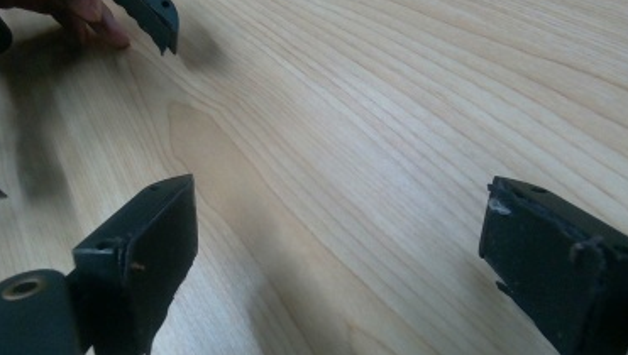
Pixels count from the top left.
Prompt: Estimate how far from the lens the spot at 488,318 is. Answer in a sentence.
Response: The spot at 488,318 lies at roughly 3.9 inches from the camera.

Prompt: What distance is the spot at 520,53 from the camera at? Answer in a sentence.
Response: The range from the camera to the spot at 520,53 is 5.9 inches.

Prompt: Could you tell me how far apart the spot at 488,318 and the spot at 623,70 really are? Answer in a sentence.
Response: Going straight from the spot at 488,318 to the spot at 623,70 covers 4.3 inches.

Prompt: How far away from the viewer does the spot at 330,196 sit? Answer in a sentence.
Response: The camera is separated from the spot at 330,196 by 5.1 inches.

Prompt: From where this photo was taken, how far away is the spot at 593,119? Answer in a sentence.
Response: The image puts the spot at 593,119 at a depth of 5.1 inches.

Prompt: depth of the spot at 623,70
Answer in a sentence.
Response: The spot at 623,70 lies at roughly 5.4 inches from the camera.

